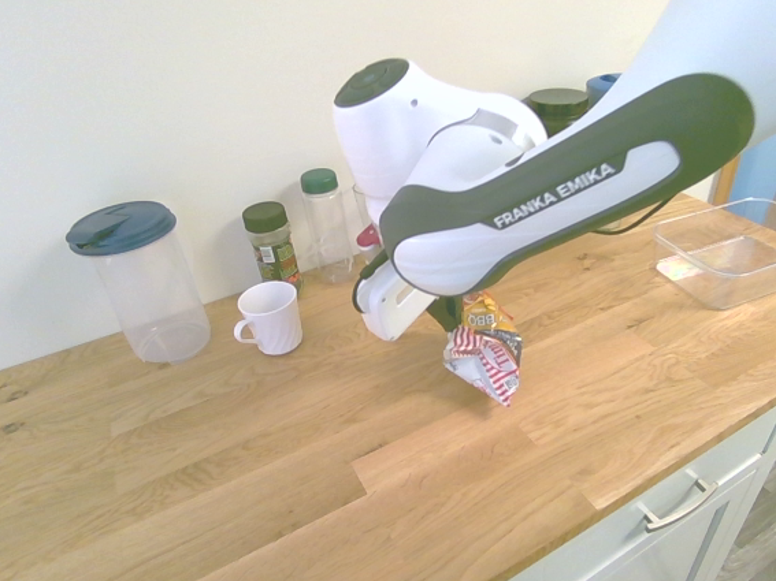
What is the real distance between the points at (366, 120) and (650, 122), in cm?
22.6
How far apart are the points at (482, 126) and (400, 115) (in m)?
0.065
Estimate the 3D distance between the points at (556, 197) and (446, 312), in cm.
34.2
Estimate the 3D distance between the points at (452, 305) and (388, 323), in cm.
11.6
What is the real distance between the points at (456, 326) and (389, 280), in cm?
16.7
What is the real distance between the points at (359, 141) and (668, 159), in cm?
24.5
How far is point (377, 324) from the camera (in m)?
0.558
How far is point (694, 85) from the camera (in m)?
0.263
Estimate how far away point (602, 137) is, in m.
0.289
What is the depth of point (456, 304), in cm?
65.8
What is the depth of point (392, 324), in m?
0.570
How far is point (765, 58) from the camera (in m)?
0.257
